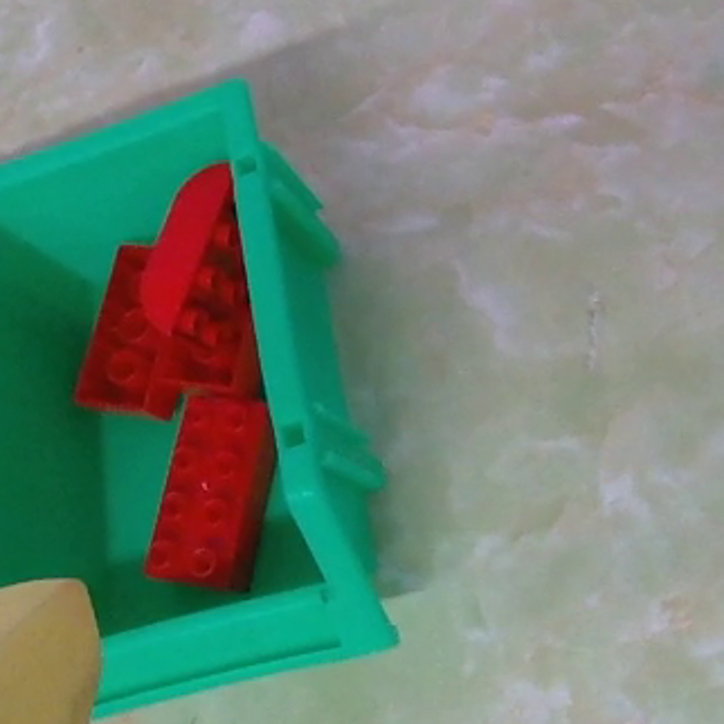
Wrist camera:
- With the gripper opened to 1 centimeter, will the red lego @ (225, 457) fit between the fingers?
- no
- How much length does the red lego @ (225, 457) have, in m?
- 0.062 meters
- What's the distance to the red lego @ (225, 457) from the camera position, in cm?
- 30.2 centimeters
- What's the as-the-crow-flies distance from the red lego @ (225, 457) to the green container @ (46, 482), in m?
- 0.063 meters
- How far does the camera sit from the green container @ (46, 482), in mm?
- 300 millimeters
